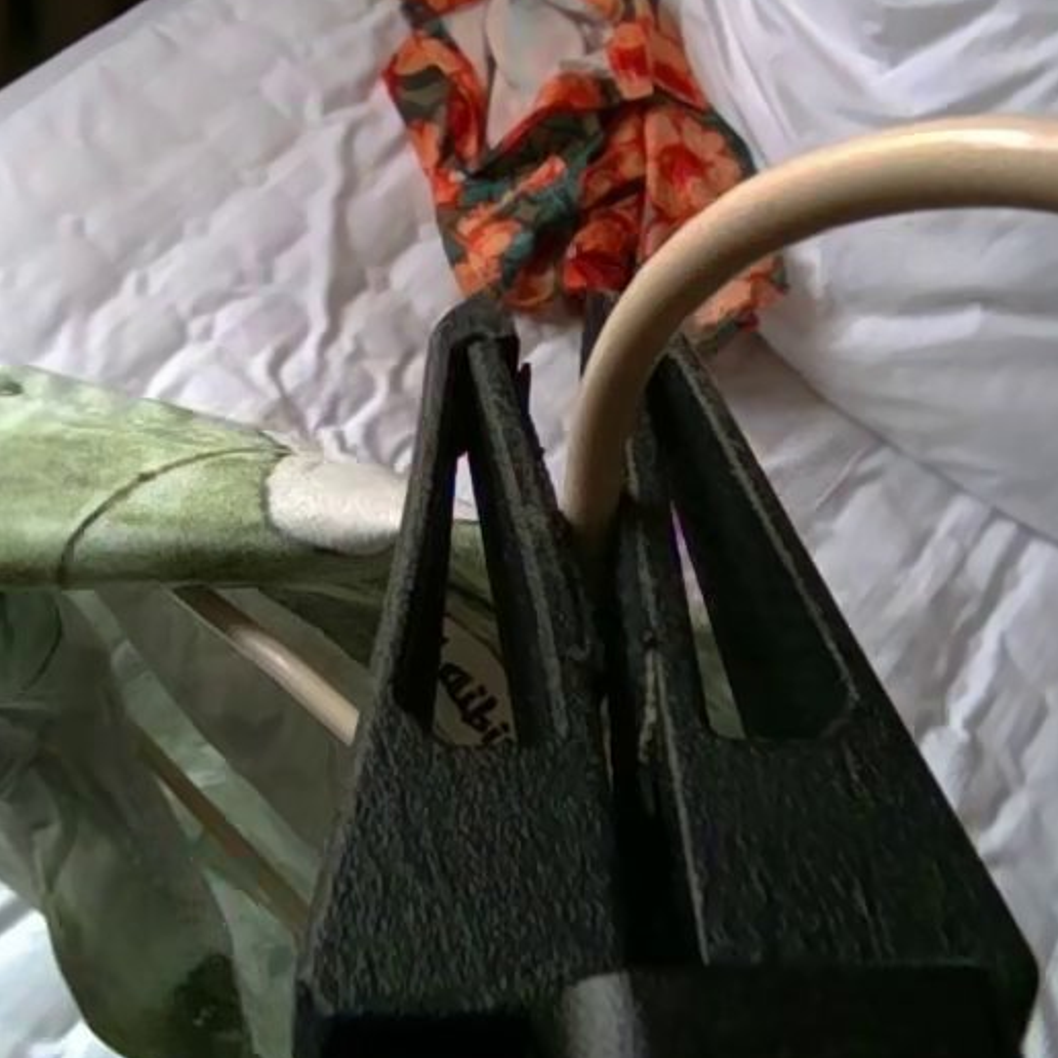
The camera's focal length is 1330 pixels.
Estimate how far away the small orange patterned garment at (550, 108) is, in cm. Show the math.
True size ~ 22.3 cm
Opposite edges: (429, 179), (677, 35)
Apparent size = sqrt((677 - 429)**2 + (179 - 35)**2) = 287 px
Depth = focal length * true size / apparent size = 1330 * 22.3 / 287 = 103.3 cm
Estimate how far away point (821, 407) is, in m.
1.003
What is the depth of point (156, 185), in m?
1.005
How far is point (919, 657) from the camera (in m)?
0.891
